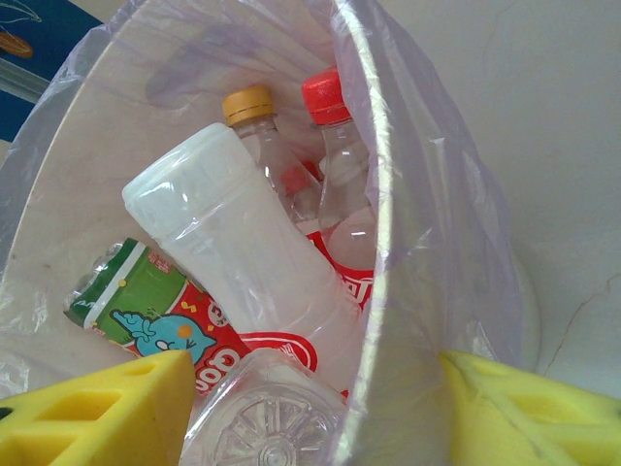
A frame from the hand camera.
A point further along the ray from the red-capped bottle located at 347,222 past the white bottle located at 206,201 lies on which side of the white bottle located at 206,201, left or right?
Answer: Left
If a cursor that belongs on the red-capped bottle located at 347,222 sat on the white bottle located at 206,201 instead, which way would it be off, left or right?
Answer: Left
